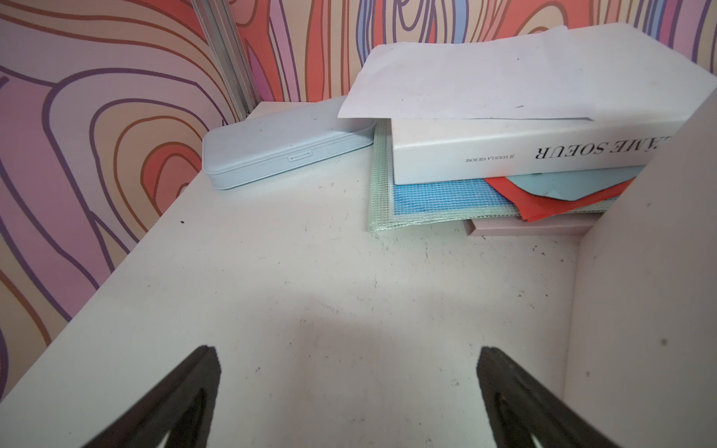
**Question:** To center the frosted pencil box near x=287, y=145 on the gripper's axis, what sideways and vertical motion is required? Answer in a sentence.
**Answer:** Go 3.1 in to the left and 1.3 in up.

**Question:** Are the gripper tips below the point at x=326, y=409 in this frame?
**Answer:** No.

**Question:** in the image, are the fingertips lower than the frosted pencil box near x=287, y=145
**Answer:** Yes.

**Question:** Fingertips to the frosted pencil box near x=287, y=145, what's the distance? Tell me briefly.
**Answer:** Something like 9.2 in.

